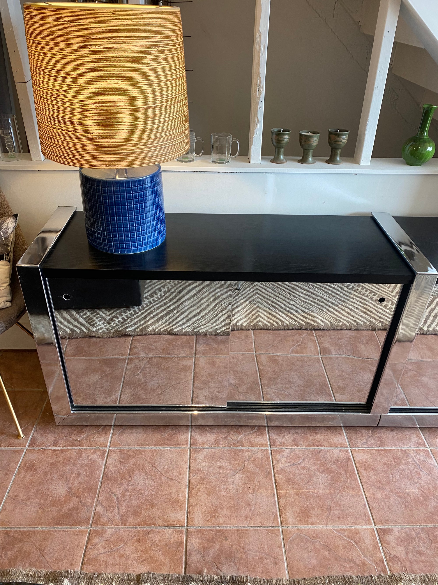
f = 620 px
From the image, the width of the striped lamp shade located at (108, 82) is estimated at 46 cm.
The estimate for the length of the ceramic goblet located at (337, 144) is 13 cm.
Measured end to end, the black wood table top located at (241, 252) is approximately 115 cm.
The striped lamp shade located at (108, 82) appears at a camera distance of 161 cm.
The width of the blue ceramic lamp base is 27 cm.
